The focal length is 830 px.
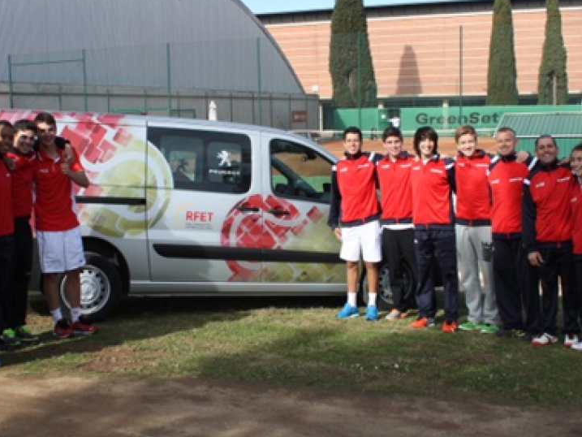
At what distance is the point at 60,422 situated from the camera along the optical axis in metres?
5.44

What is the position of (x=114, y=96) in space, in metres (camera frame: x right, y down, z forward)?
(-5.84, -4.05, 27.53)

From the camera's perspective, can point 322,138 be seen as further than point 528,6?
No

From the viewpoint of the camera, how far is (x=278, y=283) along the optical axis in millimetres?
8932

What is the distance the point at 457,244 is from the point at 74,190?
3905 millimetres

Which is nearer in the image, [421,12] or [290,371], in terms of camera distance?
[290,371]

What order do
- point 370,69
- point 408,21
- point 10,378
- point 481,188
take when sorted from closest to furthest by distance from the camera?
point 10,378, point 481,188, point 370,69, point 408,21

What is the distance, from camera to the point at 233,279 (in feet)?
28.9

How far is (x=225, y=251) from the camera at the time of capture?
345 inches

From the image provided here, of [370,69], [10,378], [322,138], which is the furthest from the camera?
[370,69]

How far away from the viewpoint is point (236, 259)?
8796 mm

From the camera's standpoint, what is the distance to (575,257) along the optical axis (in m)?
7.40

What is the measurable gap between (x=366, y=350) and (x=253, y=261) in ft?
6.36

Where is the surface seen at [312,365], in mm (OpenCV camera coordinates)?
(181, 1214, 6914)

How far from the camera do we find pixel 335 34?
1595 inches

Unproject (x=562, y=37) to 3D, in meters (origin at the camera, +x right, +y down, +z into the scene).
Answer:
(12.56, -8.34, 39.05)

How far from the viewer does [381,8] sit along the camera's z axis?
55073 mm

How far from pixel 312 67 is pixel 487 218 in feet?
154

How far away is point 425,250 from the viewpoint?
8231 millimetres

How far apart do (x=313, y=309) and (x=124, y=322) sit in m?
2.09

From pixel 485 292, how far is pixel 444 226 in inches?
31.5

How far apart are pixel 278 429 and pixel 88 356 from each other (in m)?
2.46

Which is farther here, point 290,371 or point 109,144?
point 109,144
